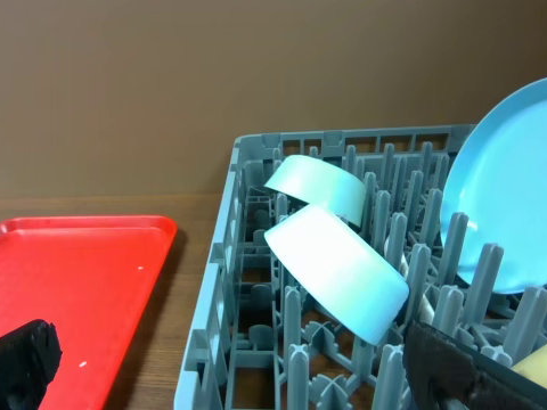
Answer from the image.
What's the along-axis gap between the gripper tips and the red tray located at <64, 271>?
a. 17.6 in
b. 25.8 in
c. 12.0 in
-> c
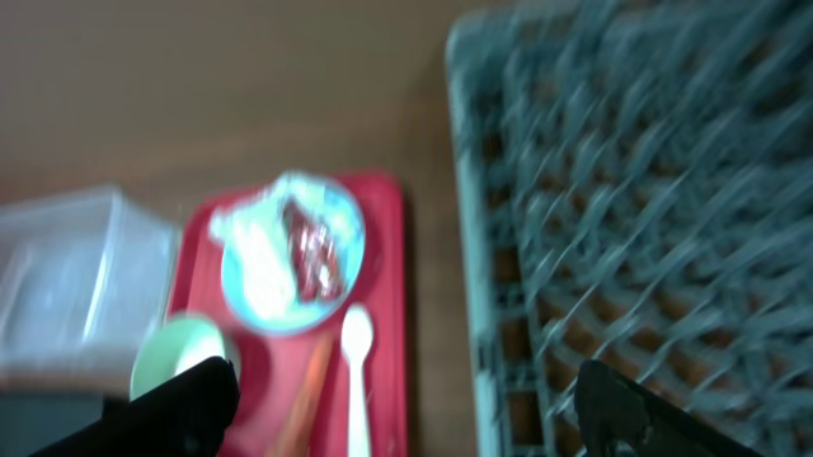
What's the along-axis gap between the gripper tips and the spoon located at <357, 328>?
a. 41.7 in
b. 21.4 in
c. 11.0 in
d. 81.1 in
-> c
